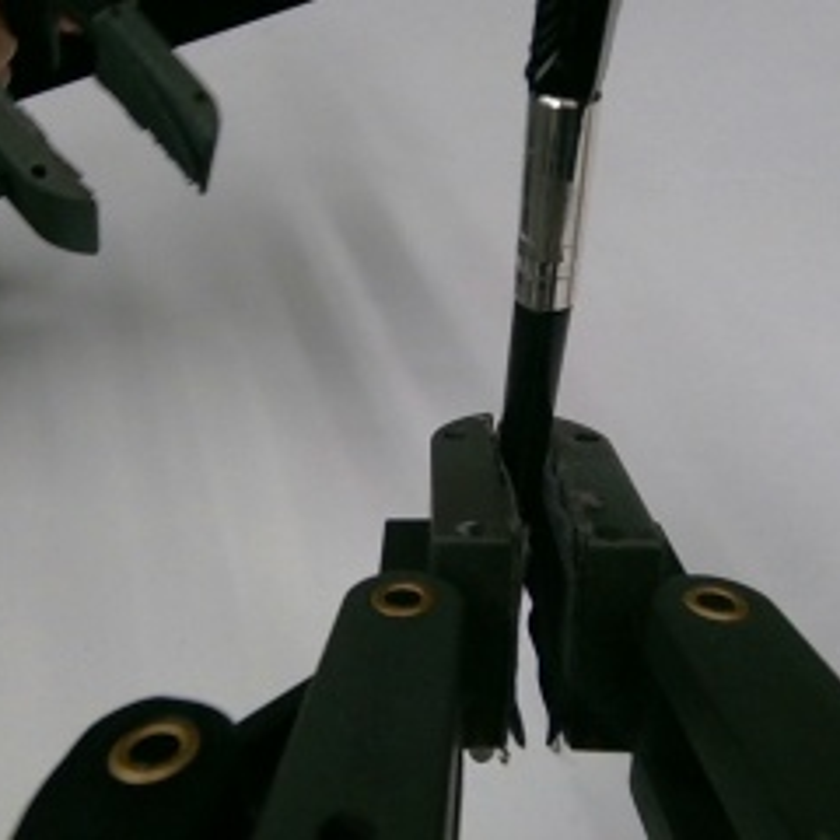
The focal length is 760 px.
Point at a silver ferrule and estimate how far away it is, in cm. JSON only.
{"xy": [558, 127], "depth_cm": 7.0}
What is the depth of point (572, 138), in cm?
7.1
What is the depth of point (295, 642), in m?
0.22
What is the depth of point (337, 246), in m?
0.33
